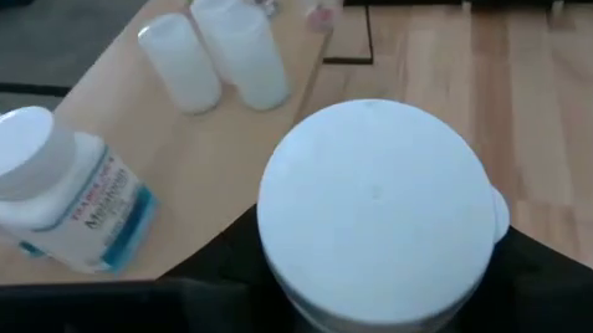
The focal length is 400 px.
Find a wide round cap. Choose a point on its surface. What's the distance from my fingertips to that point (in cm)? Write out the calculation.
Where the fingertips would meet: pixel (354, 204), depth ≈ 11.0 cm
Wide round cap: pixel (376, 215), depth ≈ 6.9 cm
Forward = object depth − fingertip depth = 6.9 − 11.0 = -4.1 cm
Right of the fingertips ≈ 0.0 cm
Down from the fingertips ≈ -0.5 cm
Total distance = √(forward² + right² + down²) = √((-4.1)² + 0.0² + (-0.5)²) = 4.1 cm
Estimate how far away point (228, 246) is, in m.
0.07
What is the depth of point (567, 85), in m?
0.42
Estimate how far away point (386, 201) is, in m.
0.07
